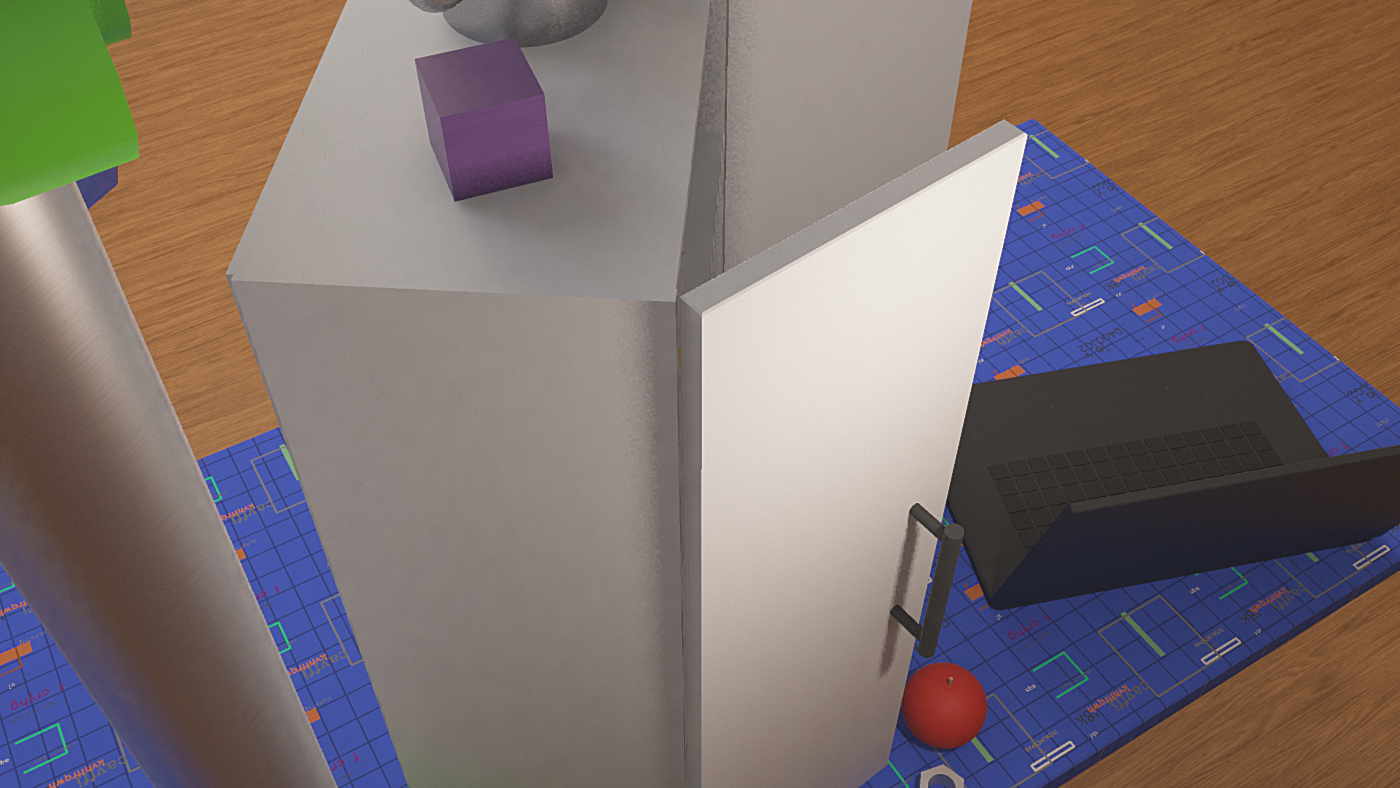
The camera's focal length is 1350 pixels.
[request] From where the camera stands, is the block at column 485, row 118 or the laptop at column 1144, row 445 closer?
(1) the laptop
(2) the block
[reply] (2) the block
[request] Figure out whether the point at column 1118, row 474 or the point at column 469, row 388 is nearer the camera.
(1) the point at column 1118, row 474
(2) the point at column 469, row 388
[reply] (2) the point at column 469, row 388
[request] Quick one: depth of the point at column 1394, row 587?
(1) 79.9in
(2) 25.5in
(3) 37.3in
(4) 54.6in
[reply] (1) 79.9in
[request] In terms of distance from the camera, by what margin does the point at column 1235, row 563 exceed the point at column 141, row 703?
(1) 9.3in
(2) 26.2in
(3) 13.2in
(4) 18.5in
[reply] (2) 26.2in
[request] From where this photo was taken, how far away is the point at column 553, row 89?
(1) 13.1in
(2) 24.2in
[reply] (2) 24.2in
[request] How far off is the point at column 1156, row 425 from whoever took this picture?
(1) 49.5in
(2) 33.8in
(3) 23.1in
(4) 15.8in
[reply] (1) 49.5in
